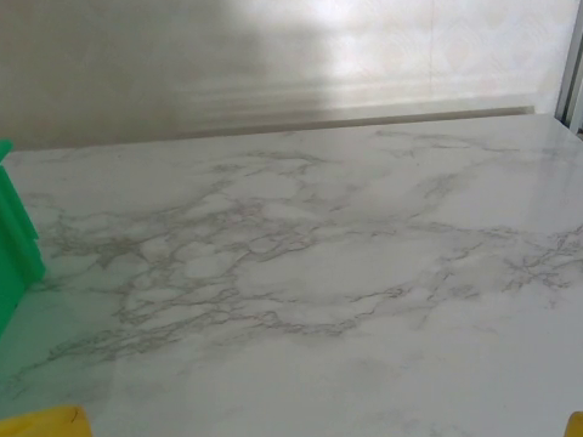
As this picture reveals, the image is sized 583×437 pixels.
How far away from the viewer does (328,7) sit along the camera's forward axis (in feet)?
1.420

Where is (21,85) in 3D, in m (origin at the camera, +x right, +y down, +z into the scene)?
(-0.248, -0.122, 0.464)

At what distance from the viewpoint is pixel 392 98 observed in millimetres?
481

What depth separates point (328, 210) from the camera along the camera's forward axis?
0.342 metres

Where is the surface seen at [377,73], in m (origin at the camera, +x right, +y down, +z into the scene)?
(0.083, -0.140, 0.467)

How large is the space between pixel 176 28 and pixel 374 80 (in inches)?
7.38

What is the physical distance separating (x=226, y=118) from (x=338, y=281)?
0.266m

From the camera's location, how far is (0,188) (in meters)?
0.265

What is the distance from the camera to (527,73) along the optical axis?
46.9 centimetres

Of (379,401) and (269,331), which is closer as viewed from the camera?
(379,401)

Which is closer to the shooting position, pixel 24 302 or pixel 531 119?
pixel 24 302

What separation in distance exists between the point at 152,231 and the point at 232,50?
202mm

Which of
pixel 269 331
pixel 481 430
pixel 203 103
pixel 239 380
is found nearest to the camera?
pixel 481 430

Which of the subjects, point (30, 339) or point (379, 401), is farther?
point (30, 339)

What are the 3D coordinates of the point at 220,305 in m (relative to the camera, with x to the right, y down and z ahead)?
(-0.040, 0.049, 0.269)

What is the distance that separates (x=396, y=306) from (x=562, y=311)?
0.088m

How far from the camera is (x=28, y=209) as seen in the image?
1.247 ft

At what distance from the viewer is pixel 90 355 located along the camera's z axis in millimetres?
247

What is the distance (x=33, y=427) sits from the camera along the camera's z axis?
8.0cm

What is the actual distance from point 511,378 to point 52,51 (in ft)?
1.481

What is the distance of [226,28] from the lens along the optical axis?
0.441 meters

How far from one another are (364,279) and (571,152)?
23.8cm

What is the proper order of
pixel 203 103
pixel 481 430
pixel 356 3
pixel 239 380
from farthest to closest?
pixel 203 103 > pixel 356 3 > pixel 239 380 > pixel 481 430
